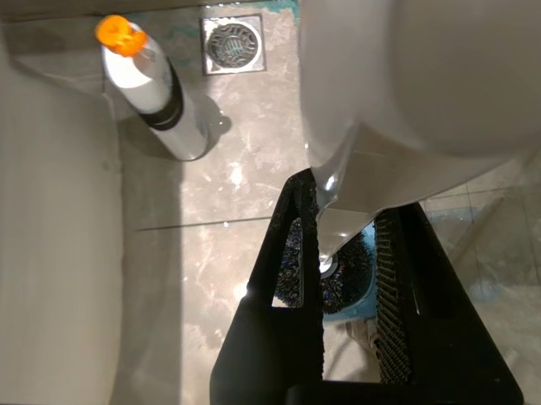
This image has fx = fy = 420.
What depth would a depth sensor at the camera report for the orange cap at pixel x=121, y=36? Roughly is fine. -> 40 centimeters
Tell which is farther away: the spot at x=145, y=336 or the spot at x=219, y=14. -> The spot at x=219, y=14
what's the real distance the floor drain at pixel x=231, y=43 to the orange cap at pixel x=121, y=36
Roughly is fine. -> 33 centimeters
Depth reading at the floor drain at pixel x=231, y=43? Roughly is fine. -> 70 centimeters
